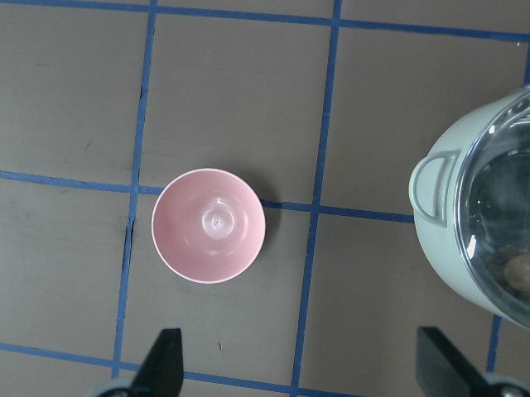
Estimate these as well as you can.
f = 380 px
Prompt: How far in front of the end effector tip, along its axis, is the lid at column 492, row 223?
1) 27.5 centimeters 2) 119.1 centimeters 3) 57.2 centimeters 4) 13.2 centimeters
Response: 1

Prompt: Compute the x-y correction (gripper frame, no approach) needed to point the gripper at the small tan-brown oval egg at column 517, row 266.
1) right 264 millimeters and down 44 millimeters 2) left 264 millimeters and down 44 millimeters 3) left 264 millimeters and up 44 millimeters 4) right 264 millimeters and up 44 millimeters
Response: 1

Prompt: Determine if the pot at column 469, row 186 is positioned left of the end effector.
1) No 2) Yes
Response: 1

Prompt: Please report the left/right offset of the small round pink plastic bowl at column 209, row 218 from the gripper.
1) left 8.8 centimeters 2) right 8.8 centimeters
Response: 1

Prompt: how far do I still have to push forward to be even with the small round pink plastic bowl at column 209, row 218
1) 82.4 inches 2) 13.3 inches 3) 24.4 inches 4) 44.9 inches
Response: 2

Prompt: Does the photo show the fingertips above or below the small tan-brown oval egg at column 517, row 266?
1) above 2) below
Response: 2

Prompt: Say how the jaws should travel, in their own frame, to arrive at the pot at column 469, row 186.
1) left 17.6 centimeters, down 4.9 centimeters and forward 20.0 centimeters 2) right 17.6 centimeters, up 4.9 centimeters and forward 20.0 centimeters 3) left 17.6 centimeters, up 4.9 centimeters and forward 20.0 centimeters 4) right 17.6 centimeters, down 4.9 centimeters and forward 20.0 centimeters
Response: 2

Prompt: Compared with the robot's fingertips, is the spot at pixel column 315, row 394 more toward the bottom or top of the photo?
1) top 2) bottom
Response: 2

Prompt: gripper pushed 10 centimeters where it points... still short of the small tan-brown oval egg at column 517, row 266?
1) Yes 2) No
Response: 1

